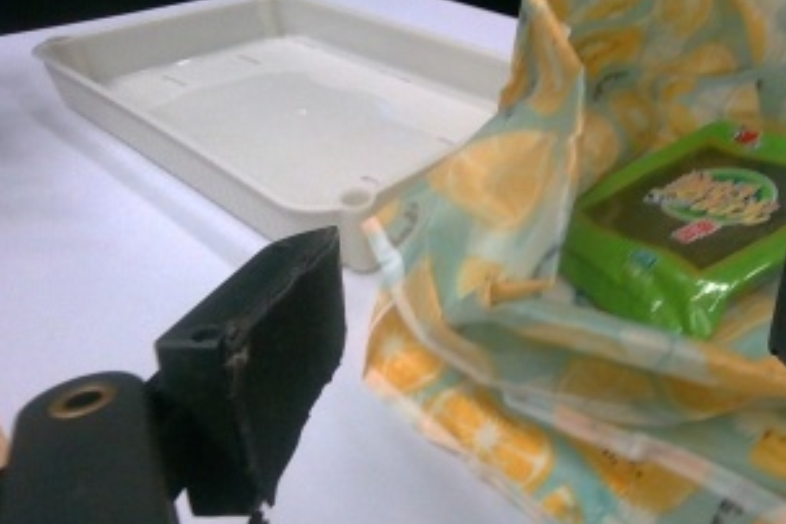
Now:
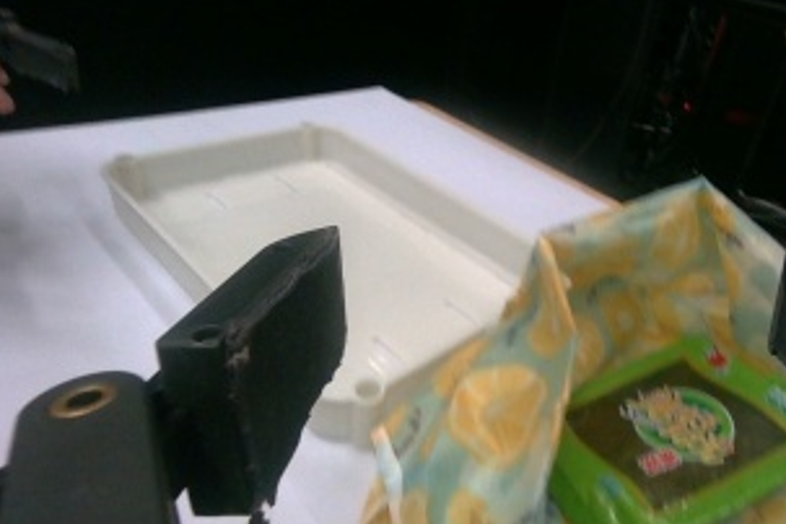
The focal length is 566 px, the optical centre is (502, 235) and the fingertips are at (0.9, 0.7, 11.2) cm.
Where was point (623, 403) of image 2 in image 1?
[648, 192]
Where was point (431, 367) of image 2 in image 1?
[423, 172]
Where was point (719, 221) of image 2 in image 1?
out of view
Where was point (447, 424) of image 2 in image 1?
[445, 192]
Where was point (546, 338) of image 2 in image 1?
[549, 99]
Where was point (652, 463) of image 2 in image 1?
[688, 233]
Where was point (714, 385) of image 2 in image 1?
[747, 159]
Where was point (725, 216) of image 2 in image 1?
out of view
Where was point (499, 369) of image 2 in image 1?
[499, 137]
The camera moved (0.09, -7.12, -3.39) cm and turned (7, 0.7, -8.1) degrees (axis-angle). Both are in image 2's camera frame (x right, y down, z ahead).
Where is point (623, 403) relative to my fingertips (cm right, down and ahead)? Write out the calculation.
Same point in image 1: (648, 192)
Lens distortion: small
With the camera's turn undone = (648, 192) rotated by (-7, -0.7, 8.1) degrees = (640, 282)
Shift in y = 282 - 403 = -121 px
Pixels from centre = 282 - 235 = 47 px
Depth = (focal length × move down - pixels from centre × move ahead) / shift = (566 × (-7.12) - 47 × (-3.39)) / (-121) = (-4029.92 - (-159.33)) / (-121) = -3870.59 / (-121) = 32.0 cm
Right of the camera = (x - centre x) × depth / focal length = (623 - 502) × 32.0 / 566 = 6.8 cm
Down from the camera = (y - centre y) × depth / focal length = (403 - 235) × 32.0 / 566 = 9.5 cm
From the fingertips = (right, down, depth) - fingertips = (6.8, 9.5, 32.0) - (0.9, 0.7, 11.2) = (5.9, 8.8, 20.8) cm
Would closing now pinch that exact spot? no
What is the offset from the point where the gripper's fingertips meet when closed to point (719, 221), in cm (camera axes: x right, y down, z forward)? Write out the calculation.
Same point in image 1: out of view, so can't triangulate
Depth ≈ 31.1 cm
Right of the camera = (x - centre x) × depth / focal length = (719 - 502) × 31.1 / 566 = 11.9 cm
Down from the camera = (y - centre y) × depth / focal length = (221 - 235) × 31.1 / 566 = -0.8 cm
From the fingertips = (right, down, depth) - fingertips = (11.9, -0.8, 31.1) - (0.9, 0.7, 11.2) = (11.0, -1.5, 19.9) cm
Would closing now pinch that exact spot? no
